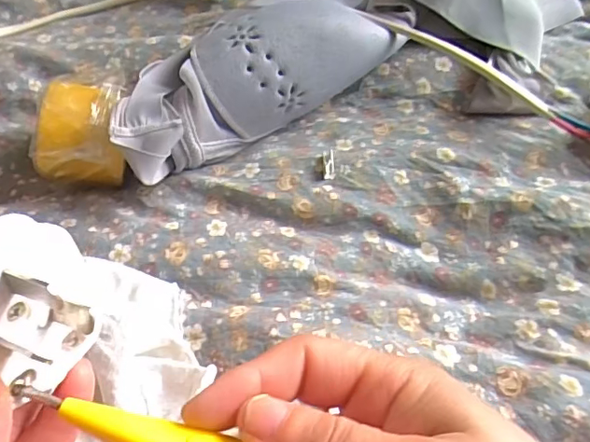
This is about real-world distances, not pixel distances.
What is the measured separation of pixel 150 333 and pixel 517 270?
0.19 metres

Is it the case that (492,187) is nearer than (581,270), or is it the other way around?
(581,270)

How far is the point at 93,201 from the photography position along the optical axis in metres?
0.32

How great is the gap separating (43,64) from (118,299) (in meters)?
0.21

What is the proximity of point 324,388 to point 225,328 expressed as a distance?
9.2 centimetres

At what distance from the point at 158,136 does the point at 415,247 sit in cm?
15.6

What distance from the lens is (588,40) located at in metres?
0.37

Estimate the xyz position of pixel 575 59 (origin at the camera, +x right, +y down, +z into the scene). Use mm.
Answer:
(194, -112, 358)

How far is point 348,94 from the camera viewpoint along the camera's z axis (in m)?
0.36

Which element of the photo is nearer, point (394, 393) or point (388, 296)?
point (394, 393)

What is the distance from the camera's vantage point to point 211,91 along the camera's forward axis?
0.31 metres

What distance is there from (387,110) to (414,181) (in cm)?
7.0

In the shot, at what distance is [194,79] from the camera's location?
0.30 meters

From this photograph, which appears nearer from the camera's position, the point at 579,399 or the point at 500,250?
the point at 579,399

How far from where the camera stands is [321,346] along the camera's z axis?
0.568 ft

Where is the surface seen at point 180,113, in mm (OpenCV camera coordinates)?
(-65, -61, 298)

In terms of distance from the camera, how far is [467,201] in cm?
29.2

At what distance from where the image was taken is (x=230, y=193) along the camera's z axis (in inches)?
12.03

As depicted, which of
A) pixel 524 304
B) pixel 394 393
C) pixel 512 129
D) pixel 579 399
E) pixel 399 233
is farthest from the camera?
pixel 512 129

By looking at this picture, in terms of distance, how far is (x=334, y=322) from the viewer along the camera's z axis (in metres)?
0.26

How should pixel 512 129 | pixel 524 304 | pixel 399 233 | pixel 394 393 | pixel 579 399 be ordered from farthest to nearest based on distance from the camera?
1. pixel 512 129
2. pixel 399 233
3. pixel 524 304
4. pixel 579 399
5. pixel 394 393

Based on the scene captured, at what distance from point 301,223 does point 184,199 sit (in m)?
0.07

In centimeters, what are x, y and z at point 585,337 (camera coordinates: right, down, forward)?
(13.8, 5.5, 24.5)
